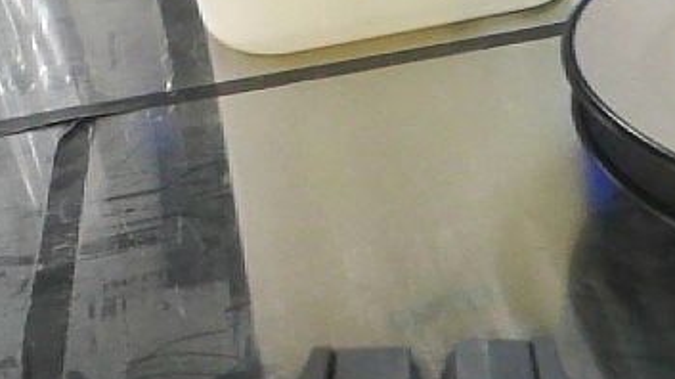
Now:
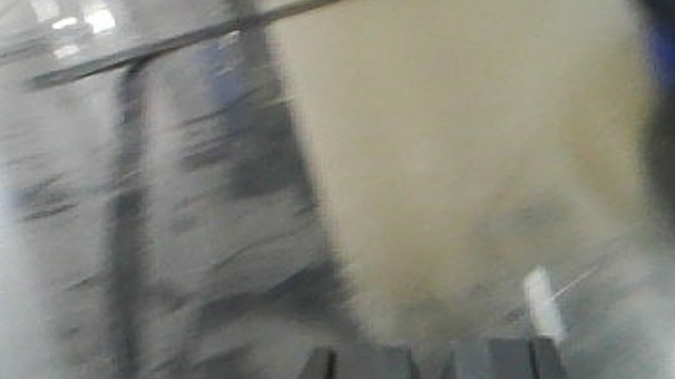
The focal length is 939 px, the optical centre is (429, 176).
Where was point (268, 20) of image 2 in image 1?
[219, 93]
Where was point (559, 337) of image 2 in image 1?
out of view
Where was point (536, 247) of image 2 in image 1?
hidden
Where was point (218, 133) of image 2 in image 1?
[154, 212]
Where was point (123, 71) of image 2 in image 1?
[62, 131]
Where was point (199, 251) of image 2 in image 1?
[122, 341]
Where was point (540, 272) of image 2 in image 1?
out of view
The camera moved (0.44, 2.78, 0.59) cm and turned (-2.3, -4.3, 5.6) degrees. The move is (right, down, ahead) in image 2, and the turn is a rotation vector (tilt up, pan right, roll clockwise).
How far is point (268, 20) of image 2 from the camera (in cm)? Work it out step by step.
In image 1: (219, 93)
Lens distortion: small
With the camera's turn undone = (219, 93) rotated by (2.3, 4.3, -5.6) degrees = (282, 74)
Disparity in y = 74 − 20 = 54 px
Pixels from centre = 74 − 176 = -102 px
Depth = (focal length × move down − pixels from centre × move ahead) ÷ disparity = (939 × 2.78 − (-102) × 0.59) ÷ 54 = (2610.42 − (-60.18)) ÷ 54 = 2670.6 ÷ 54 = 49.5 cm
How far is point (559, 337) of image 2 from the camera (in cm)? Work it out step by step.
In image 1: out of view, so can't triangulate
Depth by eye ≈ 27.8 cm
